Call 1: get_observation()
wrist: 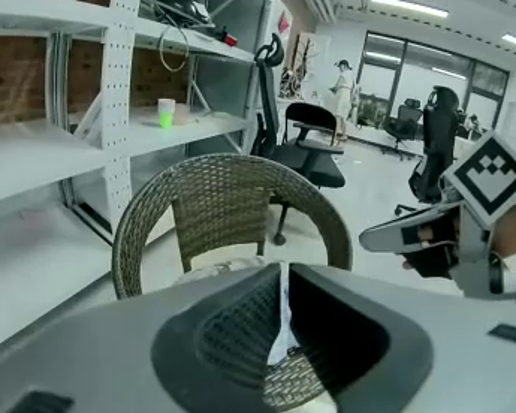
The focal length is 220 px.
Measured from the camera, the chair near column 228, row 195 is 62.5 cm away.
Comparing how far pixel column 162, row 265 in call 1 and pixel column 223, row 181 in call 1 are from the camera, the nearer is pixel column 223, row 181 in call 1.
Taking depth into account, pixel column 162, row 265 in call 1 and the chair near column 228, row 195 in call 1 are 69.6 cm apart.
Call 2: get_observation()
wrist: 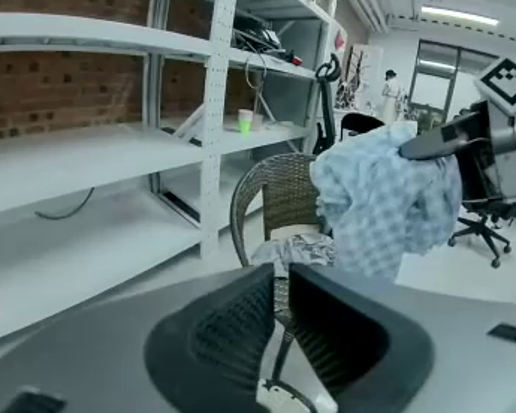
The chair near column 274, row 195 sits 77.4 cm from the camera.
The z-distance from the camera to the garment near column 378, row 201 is 25.2 cm.
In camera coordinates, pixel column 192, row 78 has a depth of 138.1 cm.
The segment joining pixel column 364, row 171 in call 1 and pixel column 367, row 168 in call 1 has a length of 19.1 cm.
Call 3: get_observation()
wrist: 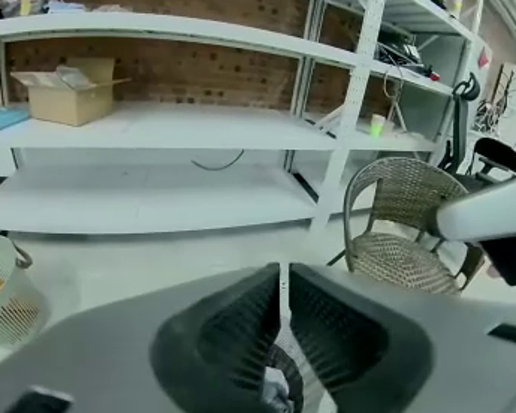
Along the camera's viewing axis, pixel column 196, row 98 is 133.4 cm out.
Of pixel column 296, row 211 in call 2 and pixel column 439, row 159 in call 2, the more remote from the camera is pixel column 296, row 211 in call 2.
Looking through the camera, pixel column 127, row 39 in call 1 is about 52.2 cm away.
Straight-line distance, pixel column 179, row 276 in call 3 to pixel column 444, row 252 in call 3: 168.7 cm.
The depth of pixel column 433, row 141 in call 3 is 144.3 cm.
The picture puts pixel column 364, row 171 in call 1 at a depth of 295.9 cm.
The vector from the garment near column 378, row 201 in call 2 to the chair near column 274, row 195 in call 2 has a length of 53.0 cm.
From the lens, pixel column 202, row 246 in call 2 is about 118.6 cm away.
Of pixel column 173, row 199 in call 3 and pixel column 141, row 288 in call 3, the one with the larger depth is pixel column 173, row 199 in call 3.
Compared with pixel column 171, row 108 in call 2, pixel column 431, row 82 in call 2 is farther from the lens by 210.1 cm.
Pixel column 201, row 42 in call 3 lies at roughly 107.2 cm from the camera.
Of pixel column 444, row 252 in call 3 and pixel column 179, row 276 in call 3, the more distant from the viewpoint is pixel column 444, row 252 in call 3.
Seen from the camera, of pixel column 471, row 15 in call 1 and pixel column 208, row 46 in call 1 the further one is pixel column 471, row 15 in call 1.
